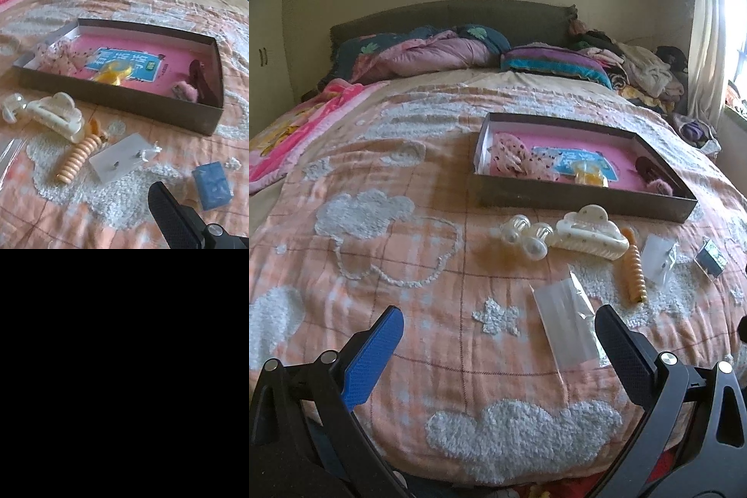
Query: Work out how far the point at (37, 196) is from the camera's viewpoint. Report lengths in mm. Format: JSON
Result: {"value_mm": 195}
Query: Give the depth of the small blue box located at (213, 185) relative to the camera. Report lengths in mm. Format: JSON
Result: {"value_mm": 187}
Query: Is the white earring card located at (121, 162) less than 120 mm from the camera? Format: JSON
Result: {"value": false}
